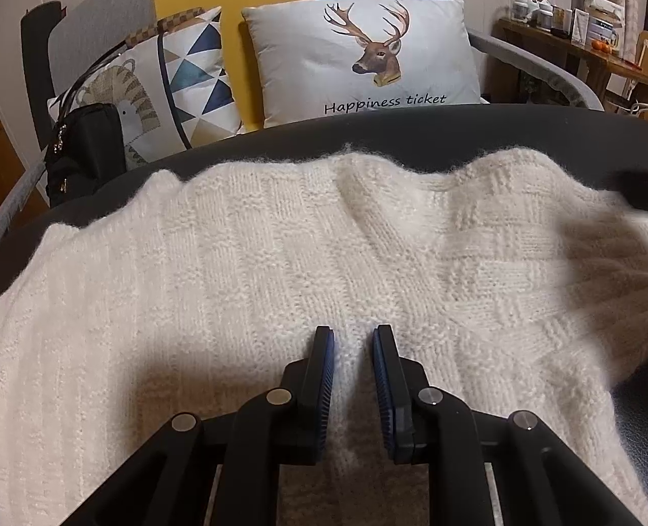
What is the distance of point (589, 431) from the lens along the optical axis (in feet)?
0.248

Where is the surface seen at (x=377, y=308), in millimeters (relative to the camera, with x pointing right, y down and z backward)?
(22, 19, -128)

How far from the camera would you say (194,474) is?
57 mm

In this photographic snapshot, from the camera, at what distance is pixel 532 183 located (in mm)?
146

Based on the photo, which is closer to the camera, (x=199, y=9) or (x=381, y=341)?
(x=381, y=341)

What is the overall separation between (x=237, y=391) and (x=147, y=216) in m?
0.128

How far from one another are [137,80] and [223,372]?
66.2 cm

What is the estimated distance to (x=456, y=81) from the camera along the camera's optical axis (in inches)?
22.96

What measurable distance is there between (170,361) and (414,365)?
0.104m

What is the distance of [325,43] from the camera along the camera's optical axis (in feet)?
1.679

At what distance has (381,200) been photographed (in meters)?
0.161

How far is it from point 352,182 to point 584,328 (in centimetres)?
14.7

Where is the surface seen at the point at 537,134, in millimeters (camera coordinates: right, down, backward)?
(196, -120, -223)

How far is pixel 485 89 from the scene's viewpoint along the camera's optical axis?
1063 mm

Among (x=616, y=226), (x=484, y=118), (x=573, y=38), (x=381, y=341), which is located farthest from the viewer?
(x=573, y=38)

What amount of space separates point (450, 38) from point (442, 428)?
0.764 meters

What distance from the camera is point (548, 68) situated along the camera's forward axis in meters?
0.408

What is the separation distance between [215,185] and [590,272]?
21.9cm

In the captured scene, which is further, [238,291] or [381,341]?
[238,291]

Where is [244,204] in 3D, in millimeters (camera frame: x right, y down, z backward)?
(-44, -32, -168)

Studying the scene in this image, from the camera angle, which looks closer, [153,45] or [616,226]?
[616,226]

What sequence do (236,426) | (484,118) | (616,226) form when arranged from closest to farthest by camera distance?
(236,426) < (616,226) < (484,118)

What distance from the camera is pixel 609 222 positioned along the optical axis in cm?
13.6
